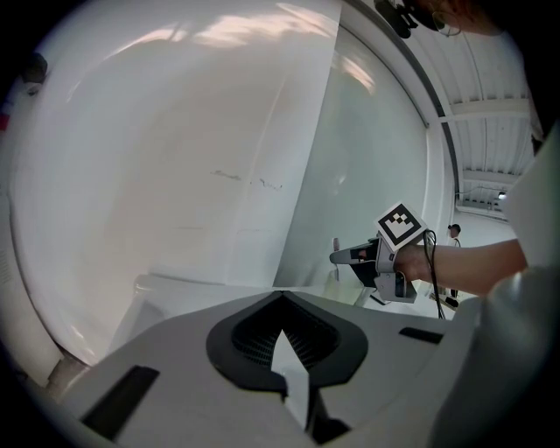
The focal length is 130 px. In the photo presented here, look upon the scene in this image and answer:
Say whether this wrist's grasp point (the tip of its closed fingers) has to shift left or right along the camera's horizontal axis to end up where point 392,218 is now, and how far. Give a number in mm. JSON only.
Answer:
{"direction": "right", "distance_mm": 184}

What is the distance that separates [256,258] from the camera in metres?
0.23

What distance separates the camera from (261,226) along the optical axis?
22.4cm

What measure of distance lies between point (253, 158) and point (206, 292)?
24.1 centimetres

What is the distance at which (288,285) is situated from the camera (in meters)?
0.45

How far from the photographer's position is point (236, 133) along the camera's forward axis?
7.17 inches

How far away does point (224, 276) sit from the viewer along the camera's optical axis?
8.50 inches

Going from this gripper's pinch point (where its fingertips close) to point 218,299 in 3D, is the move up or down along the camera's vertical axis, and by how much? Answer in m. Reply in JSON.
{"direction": "down", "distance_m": 0.077}

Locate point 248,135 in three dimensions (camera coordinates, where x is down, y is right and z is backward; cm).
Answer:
(-14.5, -5.3, -18.9)

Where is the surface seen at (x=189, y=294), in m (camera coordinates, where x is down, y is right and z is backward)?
(0.119, -0.153, -0.181)

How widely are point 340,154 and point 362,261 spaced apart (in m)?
0.42

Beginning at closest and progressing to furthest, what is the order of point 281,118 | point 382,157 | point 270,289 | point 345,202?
point 281,118, point 270,289, point 345,202, point 382,157

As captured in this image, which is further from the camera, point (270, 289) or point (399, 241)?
point (270, 289)

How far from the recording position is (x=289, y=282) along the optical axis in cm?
45.1

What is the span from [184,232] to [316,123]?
0.31 metres

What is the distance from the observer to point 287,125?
0.678ft

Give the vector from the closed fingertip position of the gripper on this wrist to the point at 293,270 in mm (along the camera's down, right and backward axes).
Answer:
(113, 38, -340)

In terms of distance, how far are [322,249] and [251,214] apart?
0.36m

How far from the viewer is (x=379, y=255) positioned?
0.602ft

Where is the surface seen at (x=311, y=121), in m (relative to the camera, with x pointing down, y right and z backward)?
(-0.204, 0.061, -0.220)

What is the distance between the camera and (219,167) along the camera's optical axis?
0.18 meters

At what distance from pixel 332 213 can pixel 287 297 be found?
1.415 feet

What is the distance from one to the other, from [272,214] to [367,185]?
1.727 feet

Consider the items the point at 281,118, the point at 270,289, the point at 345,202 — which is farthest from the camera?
the point at 345,202

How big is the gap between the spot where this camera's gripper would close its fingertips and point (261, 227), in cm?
13.0

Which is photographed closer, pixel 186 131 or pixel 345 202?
pixel 186 131

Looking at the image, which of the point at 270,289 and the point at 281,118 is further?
the point at 270,289
